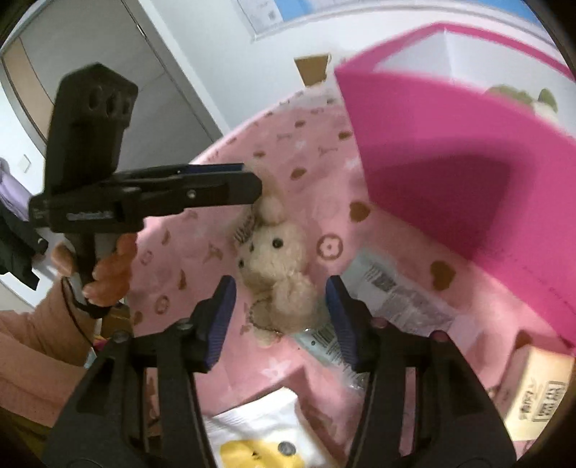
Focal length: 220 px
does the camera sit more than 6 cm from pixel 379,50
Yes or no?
yes
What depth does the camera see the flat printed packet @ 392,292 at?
approximately 11.3 cm
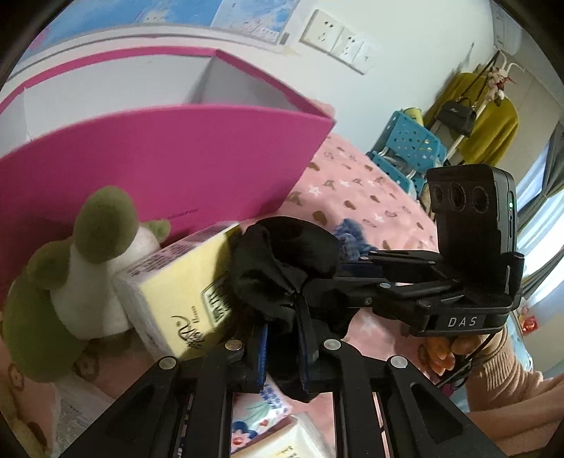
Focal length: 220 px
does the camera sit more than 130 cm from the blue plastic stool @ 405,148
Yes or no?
no
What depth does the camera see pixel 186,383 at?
approximately 6.0 cm
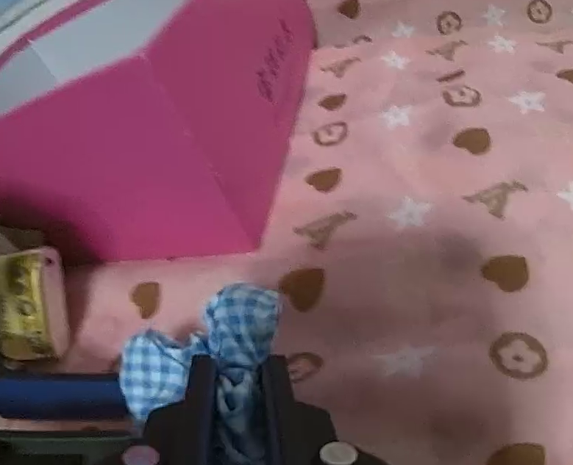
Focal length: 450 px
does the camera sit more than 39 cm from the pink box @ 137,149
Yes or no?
no
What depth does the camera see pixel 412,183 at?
approximately 20.3 cm
